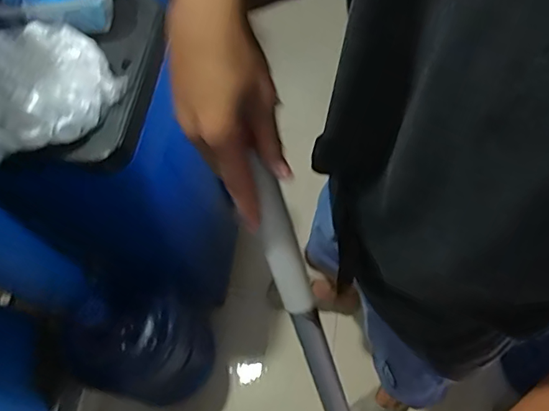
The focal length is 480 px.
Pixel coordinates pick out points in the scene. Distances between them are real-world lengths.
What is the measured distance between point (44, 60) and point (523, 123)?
0.64 meters

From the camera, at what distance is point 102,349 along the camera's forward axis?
0.91 m

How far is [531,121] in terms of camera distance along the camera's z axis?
217 millimetres

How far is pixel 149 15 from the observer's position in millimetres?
797

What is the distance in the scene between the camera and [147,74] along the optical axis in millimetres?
759

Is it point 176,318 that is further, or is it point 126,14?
point 176,318

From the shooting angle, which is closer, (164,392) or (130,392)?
(130,392)

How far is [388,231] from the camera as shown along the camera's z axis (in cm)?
39.8

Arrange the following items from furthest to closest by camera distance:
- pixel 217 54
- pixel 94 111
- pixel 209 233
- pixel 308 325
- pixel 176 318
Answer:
pixel 209 233, pixel 176 318, pixel 94 111, pixel 308 325, pixel 217 54

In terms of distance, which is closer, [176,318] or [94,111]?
[94,111]

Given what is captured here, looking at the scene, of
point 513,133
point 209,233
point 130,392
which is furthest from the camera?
point 209,233

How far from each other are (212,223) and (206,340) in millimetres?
289

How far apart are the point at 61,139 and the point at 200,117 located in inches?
16.80

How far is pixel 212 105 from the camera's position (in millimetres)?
317

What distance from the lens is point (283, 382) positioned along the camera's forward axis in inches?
50.08

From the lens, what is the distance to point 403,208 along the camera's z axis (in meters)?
0.36

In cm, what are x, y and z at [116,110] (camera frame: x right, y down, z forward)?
(-22.2, -13.1, 71.5)

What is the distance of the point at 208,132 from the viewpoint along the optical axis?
32.3cm

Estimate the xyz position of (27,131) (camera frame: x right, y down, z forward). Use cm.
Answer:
(-31.2, -9.1, 64.8)

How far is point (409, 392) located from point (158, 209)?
1.783 ft

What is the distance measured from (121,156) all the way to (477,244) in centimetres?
53.4

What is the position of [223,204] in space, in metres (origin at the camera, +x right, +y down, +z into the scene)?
(-0.130, 0.001, 1.269)

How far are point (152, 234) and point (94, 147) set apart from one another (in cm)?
26.4
